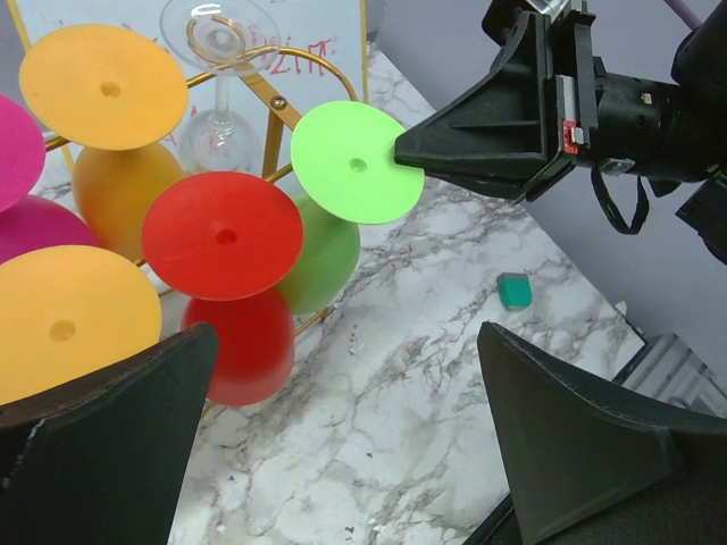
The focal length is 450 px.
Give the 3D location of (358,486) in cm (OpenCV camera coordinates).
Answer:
(-1.0, 23.4, 49.8)

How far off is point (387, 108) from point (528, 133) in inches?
22.28

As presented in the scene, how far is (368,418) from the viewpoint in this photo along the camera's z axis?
0.533m

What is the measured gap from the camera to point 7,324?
175 mm

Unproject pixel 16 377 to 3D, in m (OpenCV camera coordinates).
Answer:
(-0.134, 0.038, 0.167)

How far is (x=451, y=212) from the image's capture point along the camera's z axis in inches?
27.66

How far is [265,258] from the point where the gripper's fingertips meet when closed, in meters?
0.082

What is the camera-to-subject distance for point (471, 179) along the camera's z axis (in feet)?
0.860

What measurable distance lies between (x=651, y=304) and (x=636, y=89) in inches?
22.21

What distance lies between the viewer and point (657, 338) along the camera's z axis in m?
0.706

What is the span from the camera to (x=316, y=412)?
1.708ft

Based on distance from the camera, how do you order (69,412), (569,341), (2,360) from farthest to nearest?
(569,341) > (2,360) > (69,412)

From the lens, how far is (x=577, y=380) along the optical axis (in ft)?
0.305

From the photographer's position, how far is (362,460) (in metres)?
0.511

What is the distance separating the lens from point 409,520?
19.51 inches

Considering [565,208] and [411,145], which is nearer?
[411,145]

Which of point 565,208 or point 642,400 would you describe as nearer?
point 642,400

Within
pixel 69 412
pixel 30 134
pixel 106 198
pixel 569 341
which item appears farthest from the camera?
pixel 569 341

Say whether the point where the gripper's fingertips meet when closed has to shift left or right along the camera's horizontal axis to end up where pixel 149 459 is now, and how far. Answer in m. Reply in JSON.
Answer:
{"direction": "left", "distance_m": 0.044}

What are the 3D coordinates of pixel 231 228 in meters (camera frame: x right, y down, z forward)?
(-0.067, -0.024, 0.219)

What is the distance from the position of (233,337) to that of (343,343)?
29.1 cm

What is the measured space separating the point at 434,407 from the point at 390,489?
113 mm

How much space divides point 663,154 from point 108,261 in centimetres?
31.0

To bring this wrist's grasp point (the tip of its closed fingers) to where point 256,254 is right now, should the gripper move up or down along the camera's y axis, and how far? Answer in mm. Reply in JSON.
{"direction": "up", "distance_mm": 30}

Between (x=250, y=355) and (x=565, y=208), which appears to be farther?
(x=565, y=208)

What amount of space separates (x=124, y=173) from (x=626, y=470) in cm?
30.8

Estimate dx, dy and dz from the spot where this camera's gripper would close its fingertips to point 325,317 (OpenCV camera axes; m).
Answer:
(-0.047, 0.032, 0.425)
